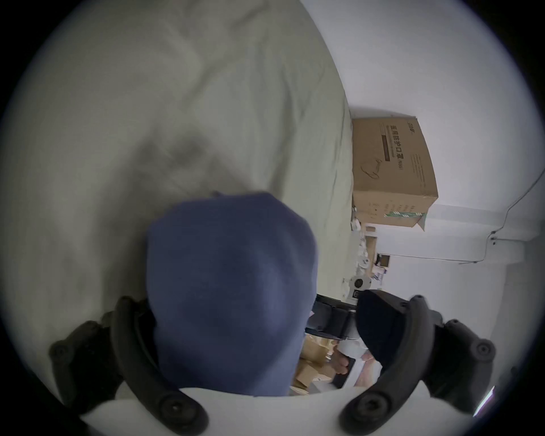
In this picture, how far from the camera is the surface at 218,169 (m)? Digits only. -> 0.104
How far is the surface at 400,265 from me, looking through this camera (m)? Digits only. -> 2.092
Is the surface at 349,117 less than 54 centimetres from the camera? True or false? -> False
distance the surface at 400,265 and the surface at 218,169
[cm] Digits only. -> 306.3
